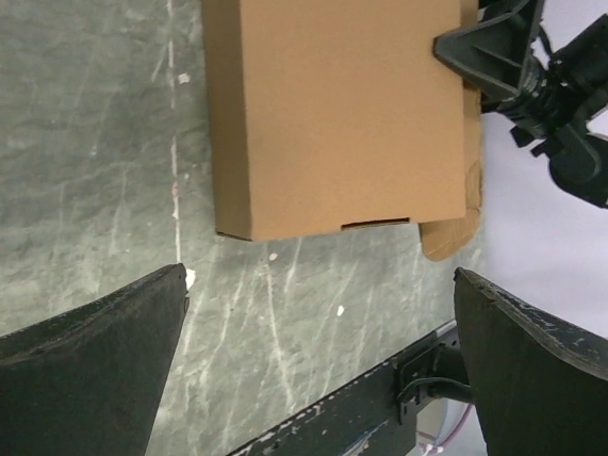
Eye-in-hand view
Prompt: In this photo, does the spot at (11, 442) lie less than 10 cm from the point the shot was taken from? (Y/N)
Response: Y

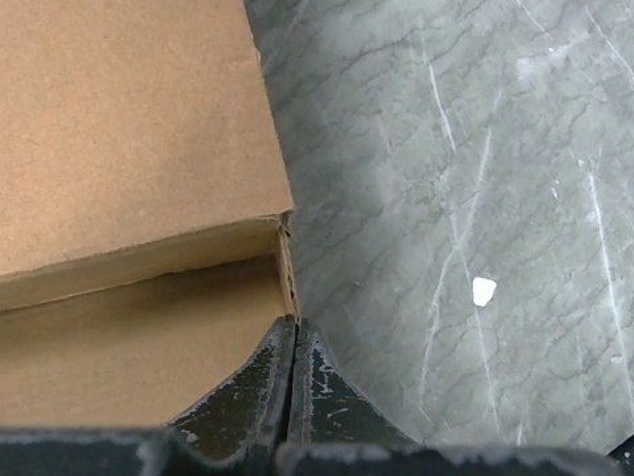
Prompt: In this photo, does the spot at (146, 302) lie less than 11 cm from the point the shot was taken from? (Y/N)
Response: N

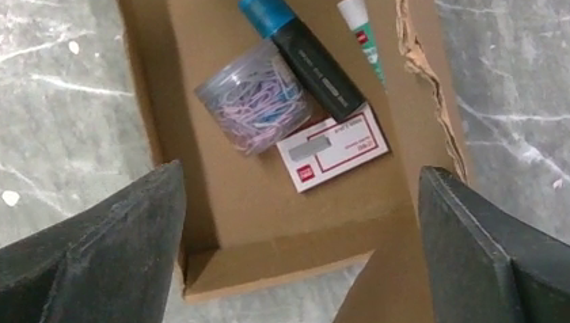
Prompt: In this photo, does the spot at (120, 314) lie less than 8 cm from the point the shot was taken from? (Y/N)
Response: N

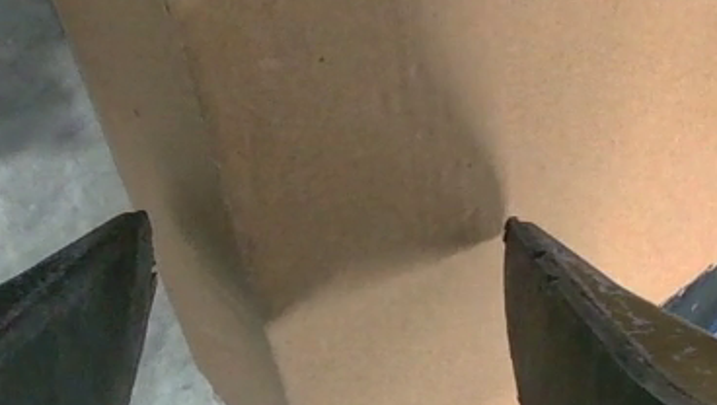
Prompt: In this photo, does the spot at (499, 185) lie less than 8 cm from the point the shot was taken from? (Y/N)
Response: N

